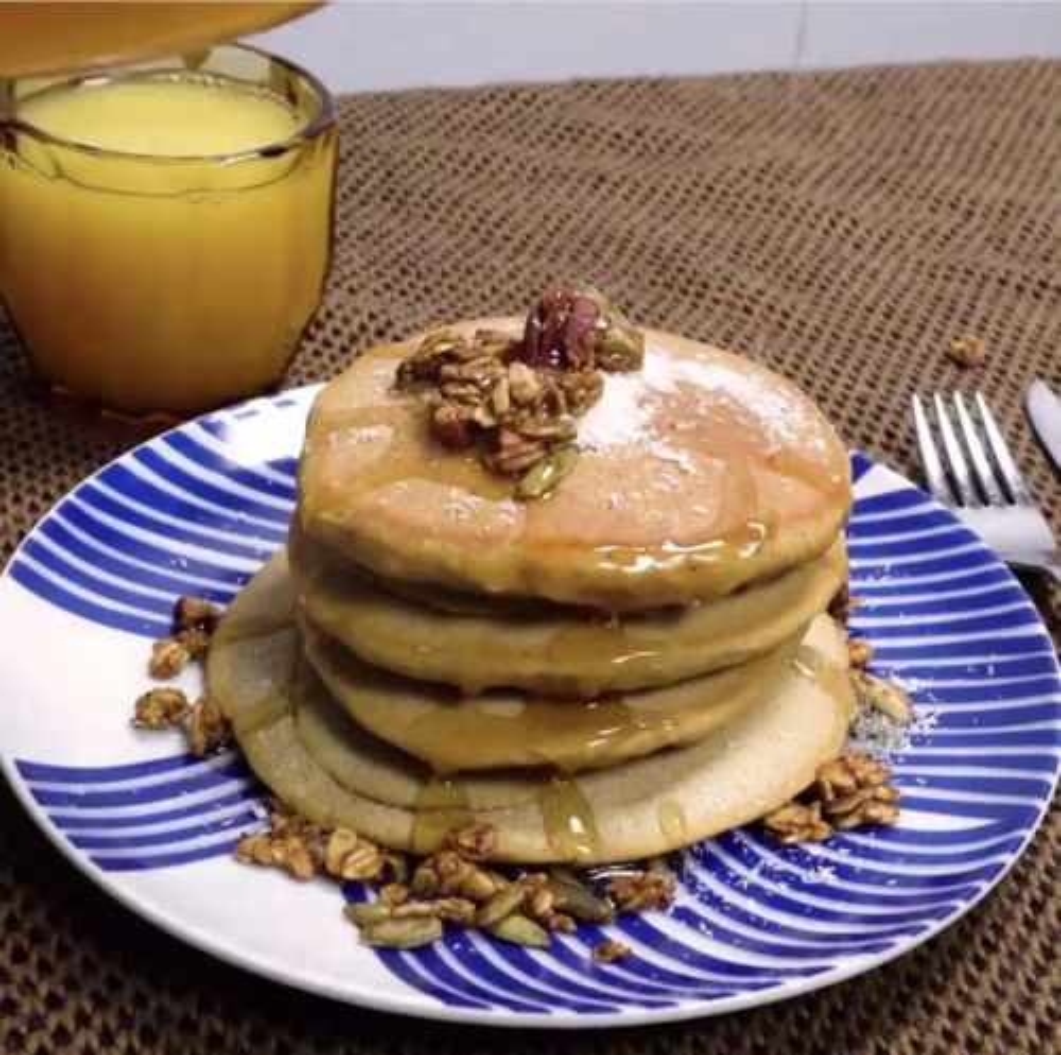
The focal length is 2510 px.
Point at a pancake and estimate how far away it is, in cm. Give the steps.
Location: (559, 803)
Edge pixels: (234, 727), (807, 777)
Size in the image = √((807 - 234)² + (777 - 727)²) = 575 px
Actual size ≈ 12.0 cm
Depth = focal length × actual size / size in the image = 2510 × 12.0 / 575 = 52.4 cm
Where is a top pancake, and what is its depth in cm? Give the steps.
Location: (622, 506)
Edge pixels: (300, 489), (847, 480)
Size in the image = √((847 - 300)² + (489 - 480)²) = 547 px
Actual size ≈ 11.0 cm
Depth = focal length × actual size / size in the image = 2510 × 11.0 / 547 = 50.5 cm
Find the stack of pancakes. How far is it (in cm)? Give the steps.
Location: (552, 618)
Edge pixels: (215, 688), (839, 561)
Size in the image = √((839 - 215)² + (688 - 561)²) = 637 px
Actual size ≈ 13.0 cm
Depth = focal length × actual size / size in the image = 2510 × 13.0 / 637 = 51.2 cm
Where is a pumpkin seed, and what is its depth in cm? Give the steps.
Location: (404, 932)
Edge pixels: (361, 937), (440, 928)
Size in the image = √((440 - 361)² + (937 - 928)²) = 80 px
Actual size ≈ 1.5 cm
Depth = focal length × actual size / size in the image = 2510 × 1.5 / 80 = 47.1 cm
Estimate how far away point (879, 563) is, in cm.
60.9
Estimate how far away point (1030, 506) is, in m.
0.645
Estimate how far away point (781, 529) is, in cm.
50.4
